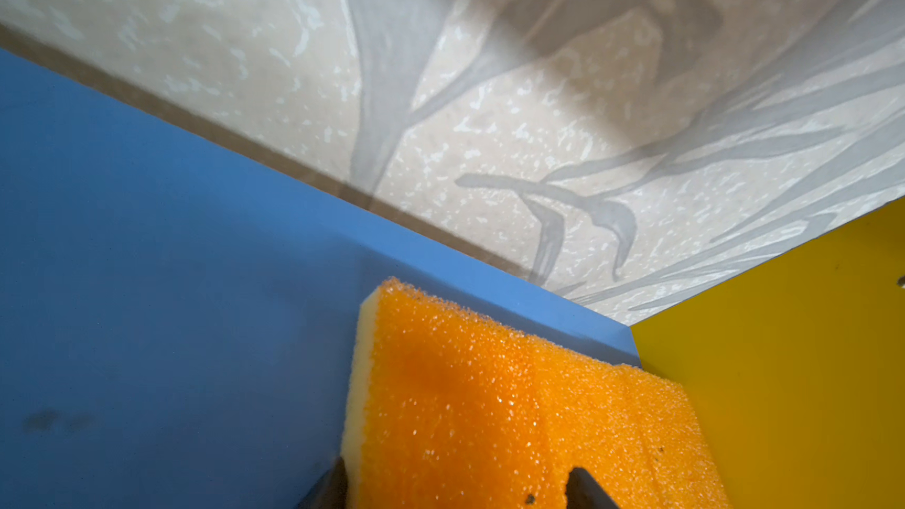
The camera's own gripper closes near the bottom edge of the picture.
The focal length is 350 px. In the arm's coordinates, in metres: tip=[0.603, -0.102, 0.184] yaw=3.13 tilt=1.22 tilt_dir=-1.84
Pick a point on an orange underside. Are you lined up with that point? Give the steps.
Orange underside: at (491, 409)
Spot straight below the gripper: (438, 495)
Error right in the image ≈ 0.020 m
Error up in the image ≈ 0.026 m
Image right, in the arm's axes = (cos(yaw), sin(yaw)) = (cos(3.13), sin(3.13)) = (-1.000, 0.012)
Image up, in the arm's axes = (-sin(yaw), cos(yaw)) = (-0.012, -1.000)
Move = error right × image right + error up × image up = 0.020 × (-1.000, 0.012) + 0.026 × (-0.012, -1.000) = (-0.020, -0.026) m
New position = tip + move = (0.603, -0.102) + (-0.020, -0.026) = (0.583, -0.128) m
Length of the move = √((-0.020)² + (-0.026)²) = 0.033 m
Lined up (within 0.02 m)? 0.033 ≥ 0.02, so no
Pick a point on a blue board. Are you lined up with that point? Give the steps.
Blue board: at (165, 280)
Spot straight below the gripper: (438, 495)
Error right in the image ≈ -0.083 m
Error up in the image ≈ 0.045 m
Image right, in the arm's axes = (cos(yaw), sin(yaw)) = (cos(3.13), sin(3.13)) = (-1.000, 0.012)
Image up, in the arm's axes = (-sin(yaw), cos(yaw)) = (-0.012, -1.000)
Move = error right × image right + error up × image up = -0.083 × (-1.000, 0.012) + 0.045 × (-0.012, -1.000) = (0.082, -0.046) m
New position = tip + move = (0.603, -0.102) + (0.082, -0.046) = (0.685, -0.148) m
Length of the move = √(0.082² + (-0.046)²) = 0.094 m
Lined up (within 0.02 m)? 0.094 ≥ 0.02, so no
